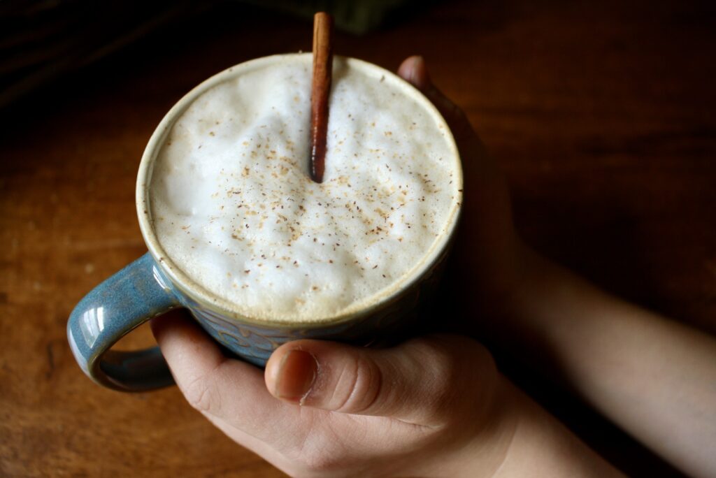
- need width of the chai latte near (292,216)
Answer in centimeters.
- around 9.0 cm
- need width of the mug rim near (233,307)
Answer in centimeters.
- around 8.8 cm
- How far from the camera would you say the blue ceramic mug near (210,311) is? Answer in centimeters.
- around 26.3 cm
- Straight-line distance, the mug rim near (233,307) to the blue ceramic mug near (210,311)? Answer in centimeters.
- around 0.8 cm
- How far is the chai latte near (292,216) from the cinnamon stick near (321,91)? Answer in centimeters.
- around 4.6 cm
